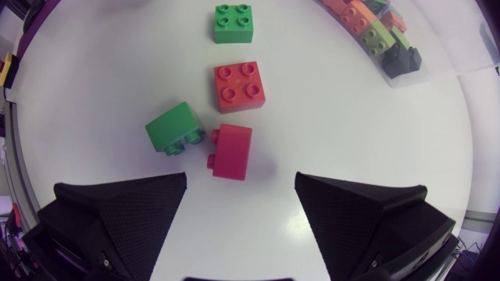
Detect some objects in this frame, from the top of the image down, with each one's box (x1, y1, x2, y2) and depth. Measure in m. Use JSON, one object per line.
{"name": "orange toy brick", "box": [340, 0, 377, 35], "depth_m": 0.128}
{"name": "green toy brick", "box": [214, 4, 253, 44], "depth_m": 0.125}
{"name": "green toy brick", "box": [359, 20, 395, 56], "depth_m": 0.127}
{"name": "red toy brick", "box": [214, 62, 266, 113], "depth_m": 0.119}
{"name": "green toy brick", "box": [145, 101, 204, 155], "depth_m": 0.102}
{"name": "red toy brick", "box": [207, 124, 252, 180], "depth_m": 0.104}

